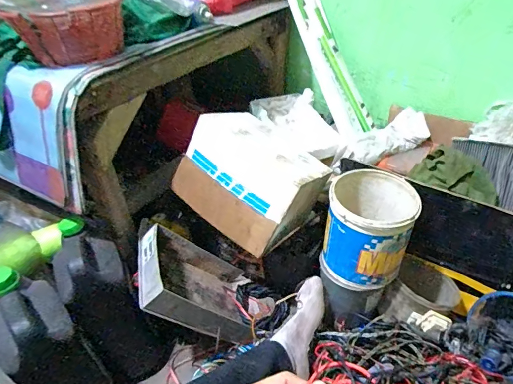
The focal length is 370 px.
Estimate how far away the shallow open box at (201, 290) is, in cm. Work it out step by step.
Opposite edges: (138, 290), (251, 334)
Actual size ≈ 27.5 cm
Size in pixels = √((251 − 138)² + (334 − 290)²) = 121 px
Depth = focal length × actual size ÷ size in pixels = 370 × 27.5 ÷ 121 = 84.1 cm
